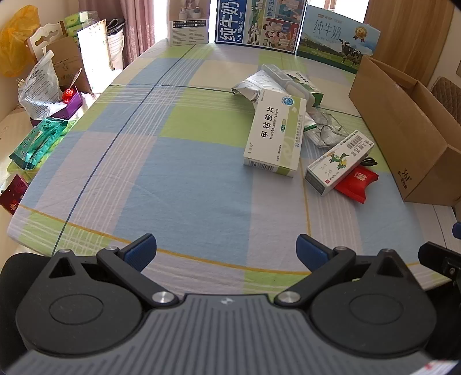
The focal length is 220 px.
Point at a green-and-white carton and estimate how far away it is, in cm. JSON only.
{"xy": [272, 148], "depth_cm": 27.3}
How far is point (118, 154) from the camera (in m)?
0.292
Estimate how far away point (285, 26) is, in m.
0.537
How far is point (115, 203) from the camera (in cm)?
24.3
